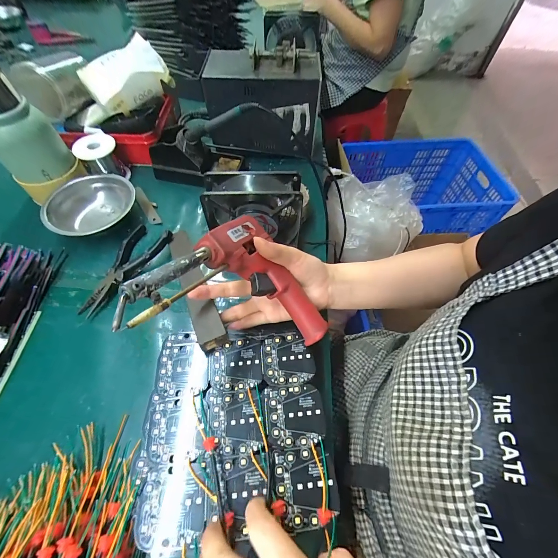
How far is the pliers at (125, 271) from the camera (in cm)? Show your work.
Opposite edges: (83, 312), (167, 230)
Real size across the view ~ 16.1 cm
Apparent size = sqrt((167 - 83)**2 + (312 - 230)**2) = 117 px
Focal length ~ 270 px
Depth = focal length * real size / apparent size = 270 * 16.1 / 117 = 37.2 cm
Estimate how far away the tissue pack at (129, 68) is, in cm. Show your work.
Opposite edges: (93, 99), (160, 56)
Real size across the view ~ 14.4 cm
Apparent size = sqrt((160 - 93)**2 + (99 - 56)**2) = 80 px
Depth = focal length * real size / apparent size = 270 * 14.4 / 80 = 48.6 cm
